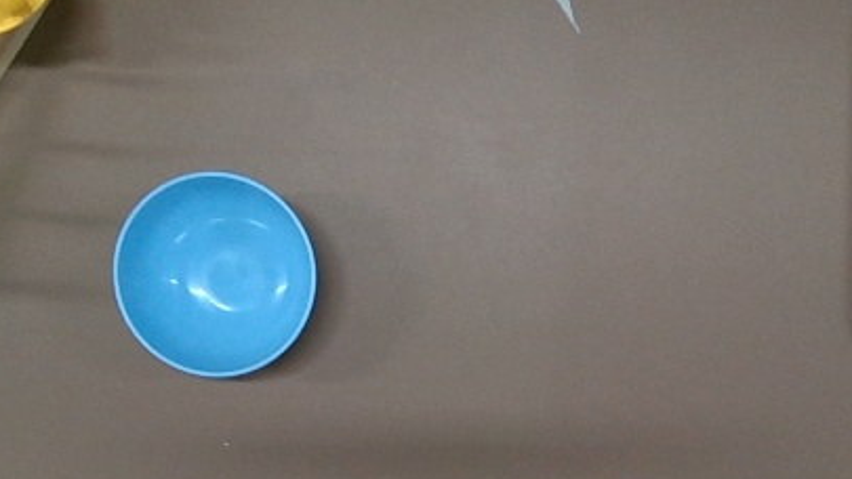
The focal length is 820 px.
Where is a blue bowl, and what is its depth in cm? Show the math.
Pixel: (215, 263)
Opposite edges: (215, 173), (215, 377)
Apparent size = 377 - 173 = 204 px
Real size ≈ 13.6 cm
Depth = focal length × real size / apparent size = 820 × 13.6 / 204 = 54.7 cm
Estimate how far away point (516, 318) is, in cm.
58.8
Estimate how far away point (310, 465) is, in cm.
60.2
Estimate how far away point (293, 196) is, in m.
0.582
